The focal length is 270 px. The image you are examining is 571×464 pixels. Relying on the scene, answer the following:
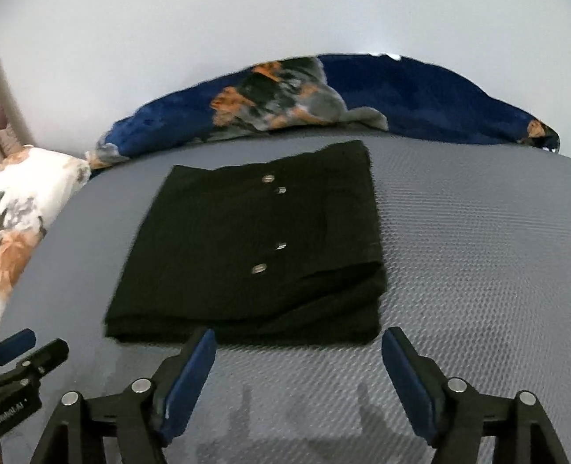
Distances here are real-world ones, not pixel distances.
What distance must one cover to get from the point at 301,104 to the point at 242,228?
247 millimetres

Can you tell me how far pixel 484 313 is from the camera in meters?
0.180

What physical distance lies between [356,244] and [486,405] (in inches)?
5.35

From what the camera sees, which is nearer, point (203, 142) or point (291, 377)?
point (291, 377)

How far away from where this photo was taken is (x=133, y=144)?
19.25 inches

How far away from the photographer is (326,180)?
0.803 feet

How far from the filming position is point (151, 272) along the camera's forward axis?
0.806ft

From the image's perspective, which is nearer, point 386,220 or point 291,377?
point 291,377

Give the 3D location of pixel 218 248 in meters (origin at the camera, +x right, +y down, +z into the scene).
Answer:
(-0.063, 0.015, 0.250)

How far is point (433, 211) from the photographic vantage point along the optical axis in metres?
0.269

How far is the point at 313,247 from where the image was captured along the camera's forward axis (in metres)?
0.215

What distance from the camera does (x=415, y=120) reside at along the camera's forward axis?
35.7 cm

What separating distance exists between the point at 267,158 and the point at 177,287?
245mm

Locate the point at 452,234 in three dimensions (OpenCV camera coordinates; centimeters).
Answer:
(17.1, -0.1, 24.3)

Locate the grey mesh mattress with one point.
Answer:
[498, 268]

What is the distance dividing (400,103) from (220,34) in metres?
0.351

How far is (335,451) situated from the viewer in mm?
138

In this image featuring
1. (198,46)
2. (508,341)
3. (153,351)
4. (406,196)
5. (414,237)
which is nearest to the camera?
(508,341)
